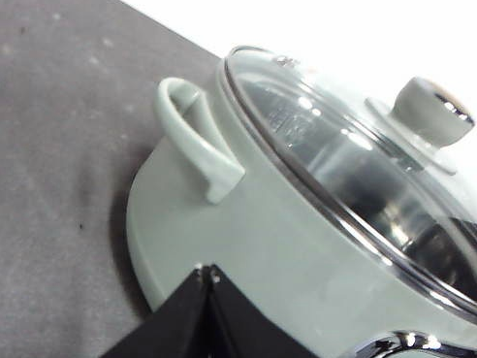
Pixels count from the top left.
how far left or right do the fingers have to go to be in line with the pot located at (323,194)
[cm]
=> Right by 5.0 centimeters.
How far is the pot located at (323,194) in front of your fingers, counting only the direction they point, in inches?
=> Approximately 2.4 inches.
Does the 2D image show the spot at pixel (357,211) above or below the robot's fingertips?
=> Above.
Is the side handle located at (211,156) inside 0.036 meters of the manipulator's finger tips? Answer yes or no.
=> No.
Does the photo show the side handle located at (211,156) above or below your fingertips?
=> Above.
